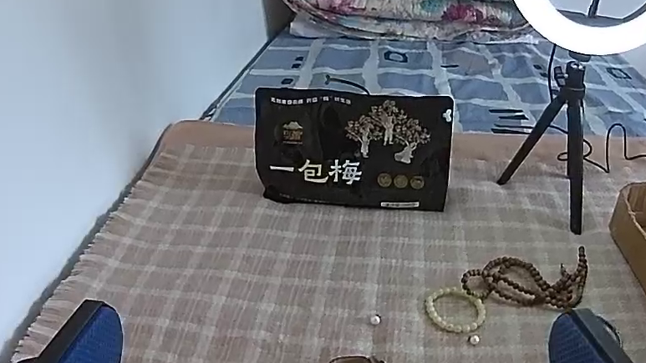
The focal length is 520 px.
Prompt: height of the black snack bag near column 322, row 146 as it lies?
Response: about 127 mm

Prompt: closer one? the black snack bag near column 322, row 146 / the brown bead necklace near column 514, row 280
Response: the brown bead necklace

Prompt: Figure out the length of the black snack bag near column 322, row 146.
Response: about 235 mm

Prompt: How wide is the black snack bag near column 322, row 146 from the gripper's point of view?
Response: about 138 mm

